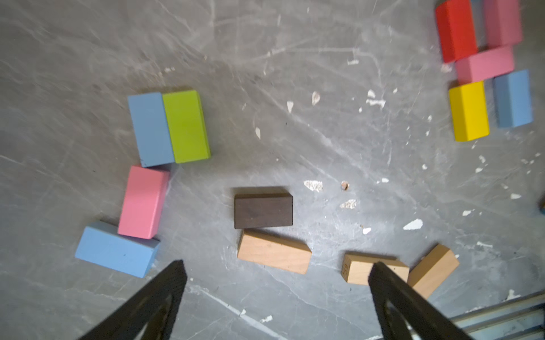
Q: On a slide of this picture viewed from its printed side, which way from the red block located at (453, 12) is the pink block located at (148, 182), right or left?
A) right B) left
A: B)
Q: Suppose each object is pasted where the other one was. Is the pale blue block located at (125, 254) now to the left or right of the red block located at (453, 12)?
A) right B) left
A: A)
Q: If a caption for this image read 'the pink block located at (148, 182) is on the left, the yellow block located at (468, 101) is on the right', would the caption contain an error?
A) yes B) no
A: B)
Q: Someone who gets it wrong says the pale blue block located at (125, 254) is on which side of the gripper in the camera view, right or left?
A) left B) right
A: B)
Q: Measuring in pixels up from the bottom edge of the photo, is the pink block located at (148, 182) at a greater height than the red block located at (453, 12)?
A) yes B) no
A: B)
